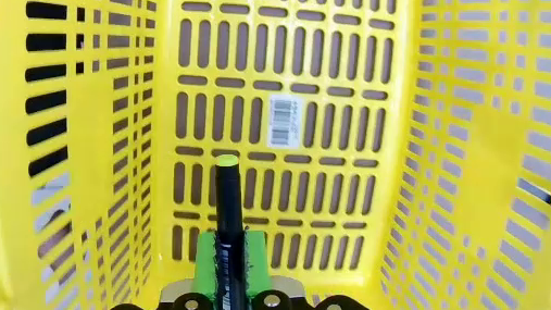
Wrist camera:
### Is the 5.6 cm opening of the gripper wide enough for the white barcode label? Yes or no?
yes

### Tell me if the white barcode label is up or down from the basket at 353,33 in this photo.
down

